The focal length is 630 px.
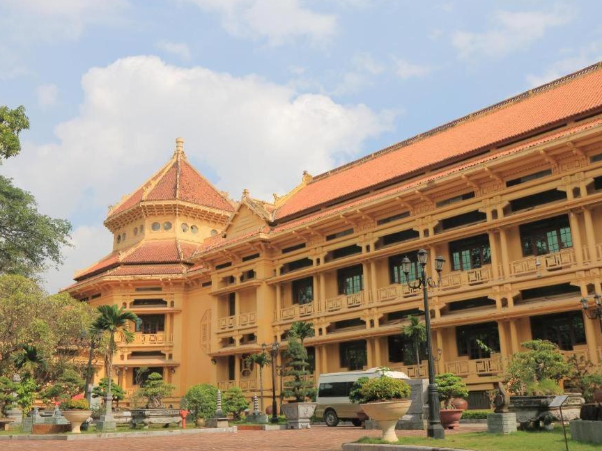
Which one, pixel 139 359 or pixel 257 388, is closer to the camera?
pixel 257 388

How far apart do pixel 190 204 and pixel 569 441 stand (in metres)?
37.5

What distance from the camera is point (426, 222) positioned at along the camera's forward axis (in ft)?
93.7

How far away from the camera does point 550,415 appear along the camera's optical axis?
15370 millimetres

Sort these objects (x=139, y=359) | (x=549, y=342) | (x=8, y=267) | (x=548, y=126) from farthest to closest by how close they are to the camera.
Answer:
(x=8, y=267), (x=139, y=359), (x=548, y=126), (x=549, y=342)

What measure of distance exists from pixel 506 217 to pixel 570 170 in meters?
2.99

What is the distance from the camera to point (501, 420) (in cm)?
1490

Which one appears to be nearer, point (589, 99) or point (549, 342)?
point (549, 342)

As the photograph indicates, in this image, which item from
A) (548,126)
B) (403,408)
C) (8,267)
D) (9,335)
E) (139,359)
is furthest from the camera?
(8,267)

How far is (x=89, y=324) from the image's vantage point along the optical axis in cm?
3639

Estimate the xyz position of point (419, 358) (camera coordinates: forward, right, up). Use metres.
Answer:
(28.50, 5.40, -6.06)

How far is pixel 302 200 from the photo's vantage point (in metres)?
37.7

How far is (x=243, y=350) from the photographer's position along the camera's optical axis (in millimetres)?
35537

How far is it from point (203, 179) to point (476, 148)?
2880cm

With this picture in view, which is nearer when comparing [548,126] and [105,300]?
[548,126]

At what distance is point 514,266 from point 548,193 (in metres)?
3.31

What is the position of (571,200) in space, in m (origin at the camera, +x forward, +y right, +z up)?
(23.51, 10.14, 0.93)

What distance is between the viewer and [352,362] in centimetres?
3204

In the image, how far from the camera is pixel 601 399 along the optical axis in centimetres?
1934

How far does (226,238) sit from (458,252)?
16.2 meters

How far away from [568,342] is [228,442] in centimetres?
1420

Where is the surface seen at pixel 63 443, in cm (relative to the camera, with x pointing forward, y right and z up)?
(1889, -719, -660)

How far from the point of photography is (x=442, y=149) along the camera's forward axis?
3131 cm
